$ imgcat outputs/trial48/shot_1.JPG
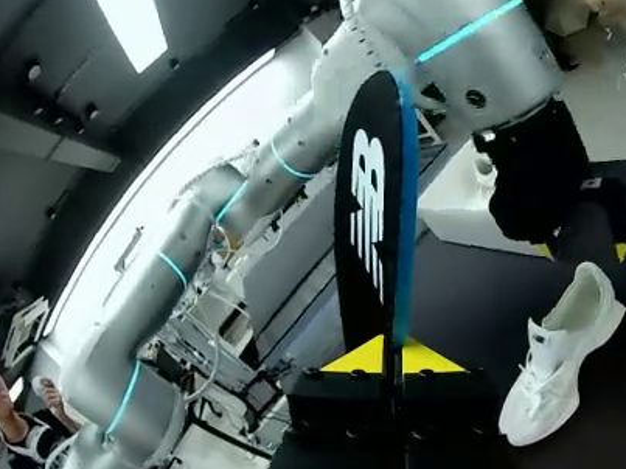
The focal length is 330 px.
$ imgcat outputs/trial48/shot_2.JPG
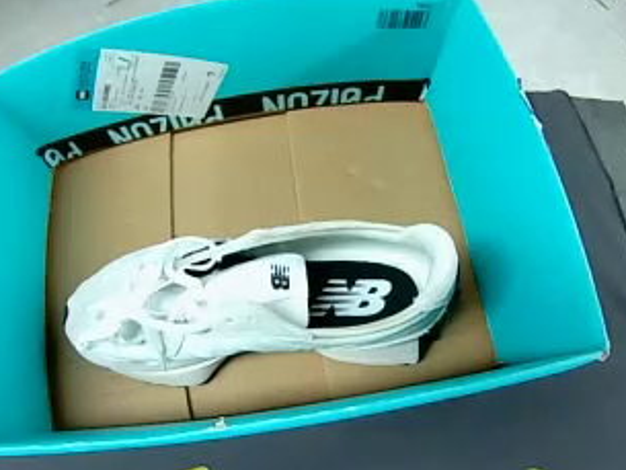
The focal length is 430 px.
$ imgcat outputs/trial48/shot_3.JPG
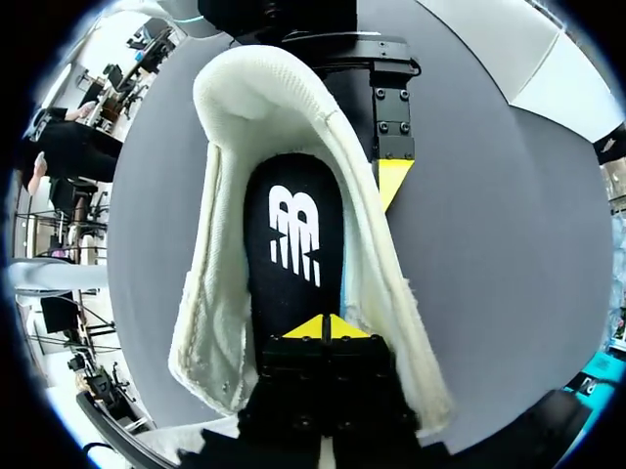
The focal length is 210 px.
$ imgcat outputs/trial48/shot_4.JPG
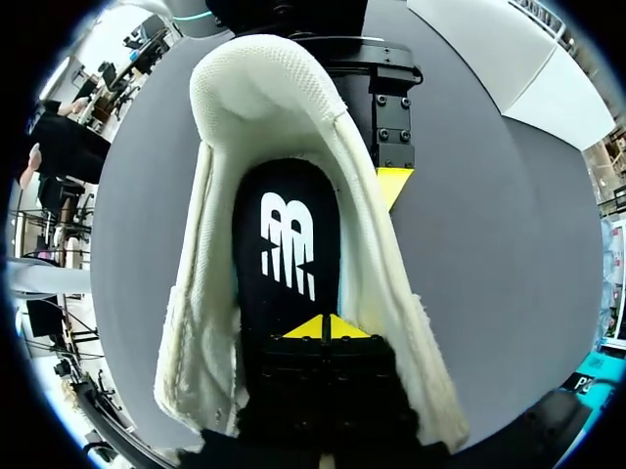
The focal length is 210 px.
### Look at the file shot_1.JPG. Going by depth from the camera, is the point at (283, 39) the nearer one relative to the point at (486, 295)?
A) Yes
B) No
B)

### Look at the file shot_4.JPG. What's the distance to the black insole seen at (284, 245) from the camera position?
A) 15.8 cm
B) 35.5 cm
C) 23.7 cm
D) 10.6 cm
D)

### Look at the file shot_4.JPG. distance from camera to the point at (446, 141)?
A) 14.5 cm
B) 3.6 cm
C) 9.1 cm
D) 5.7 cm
A)

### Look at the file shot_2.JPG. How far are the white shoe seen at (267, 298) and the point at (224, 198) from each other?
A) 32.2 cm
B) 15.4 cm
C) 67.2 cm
B)

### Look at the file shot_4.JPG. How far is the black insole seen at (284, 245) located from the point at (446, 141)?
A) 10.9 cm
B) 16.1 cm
B)

